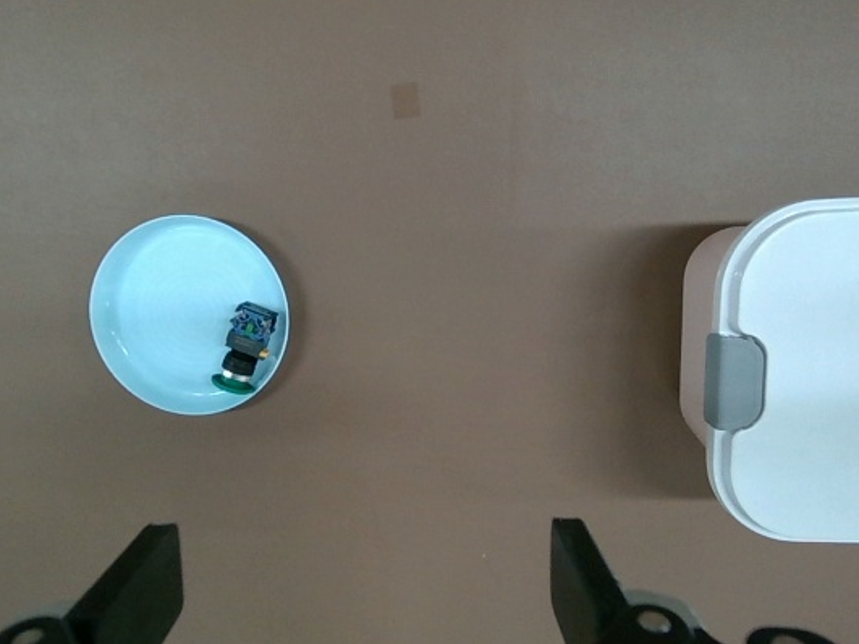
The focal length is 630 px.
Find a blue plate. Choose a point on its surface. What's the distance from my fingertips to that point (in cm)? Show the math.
Where the fingertips would meet: pixel (370, 532), depth ≈ 16.4 cm
Blue plate: pixel (172, 280), depth ≈ 58.1 cm
Ahead = object depth - fingertip depth = 58.1 - 16.4 = 41.7 cm
Right of the fingertips ≈ -21.0 cm
Down from the fingertips ≈ -7.6 cm
Distance = √(ahead² + right² + down²) = √(41.7² + (-21.0)² + (-7.6)²) = 47.3 cm
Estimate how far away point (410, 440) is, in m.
0.594
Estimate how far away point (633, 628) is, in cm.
10.2
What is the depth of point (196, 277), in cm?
57.9
